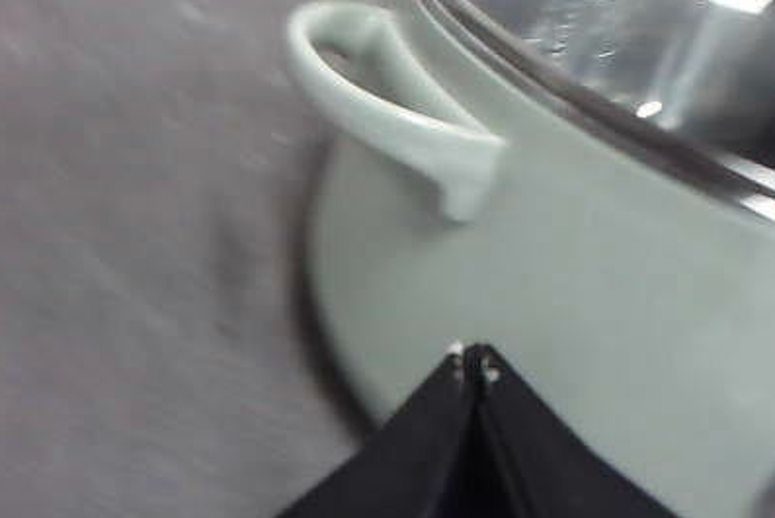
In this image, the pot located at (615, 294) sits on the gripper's right.
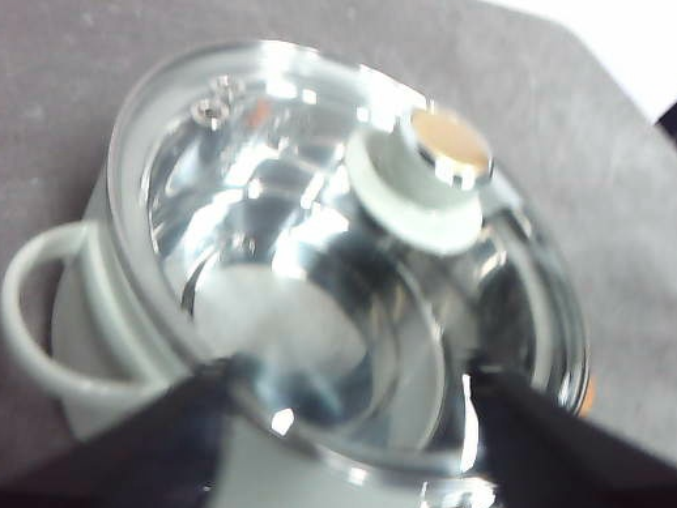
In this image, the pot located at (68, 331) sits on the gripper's left.
